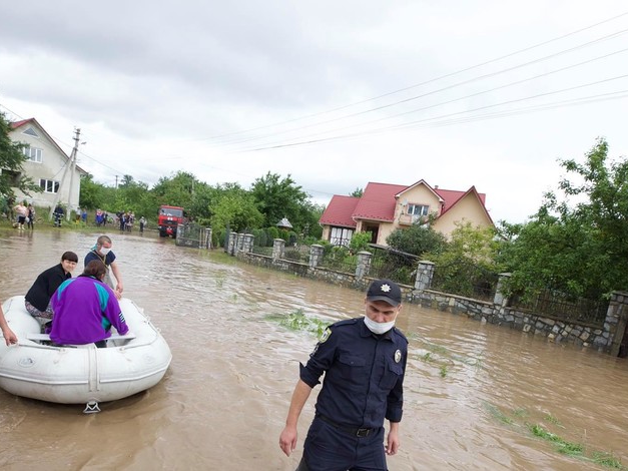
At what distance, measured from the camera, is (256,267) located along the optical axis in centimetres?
2159

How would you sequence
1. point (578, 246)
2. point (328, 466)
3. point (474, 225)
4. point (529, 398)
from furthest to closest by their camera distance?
point (474, 225) → point (578, 246) → point (529, 398) → point (328, 466)

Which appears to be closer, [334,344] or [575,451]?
[334,344]

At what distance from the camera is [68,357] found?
3.85 m

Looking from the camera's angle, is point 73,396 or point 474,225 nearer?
point 73,396

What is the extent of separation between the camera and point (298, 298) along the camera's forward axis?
13448mm

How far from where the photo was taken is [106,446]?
141 inches

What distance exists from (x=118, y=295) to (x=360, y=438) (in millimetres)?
5277

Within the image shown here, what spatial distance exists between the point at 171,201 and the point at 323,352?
51238mm

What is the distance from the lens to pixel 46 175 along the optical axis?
34.1 m

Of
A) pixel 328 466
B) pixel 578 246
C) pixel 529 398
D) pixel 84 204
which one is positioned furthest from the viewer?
pixel 84 204

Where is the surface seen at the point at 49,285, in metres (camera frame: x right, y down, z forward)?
(-3.33, 0.63, 5.10)

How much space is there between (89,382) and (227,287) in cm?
956

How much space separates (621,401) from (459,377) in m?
2.56

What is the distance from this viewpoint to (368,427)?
246cm

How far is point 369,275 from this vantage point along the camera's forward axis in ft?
55.8

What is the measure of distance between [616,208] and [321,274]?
10906 millimetres

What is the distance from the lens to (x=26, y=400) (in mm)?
4141

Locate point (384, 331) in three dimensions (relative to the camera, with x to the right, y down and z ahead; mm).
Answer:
(409, 568, 2532)

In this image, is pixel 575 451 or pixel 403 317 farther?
pixel 403 317

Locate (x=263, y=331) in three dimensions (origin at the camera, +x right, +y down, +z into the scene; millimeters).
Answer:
(-1016, 1913, 8373)

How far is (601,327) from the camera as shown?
11.2 m

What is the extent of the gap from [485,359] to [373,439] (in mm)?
7228
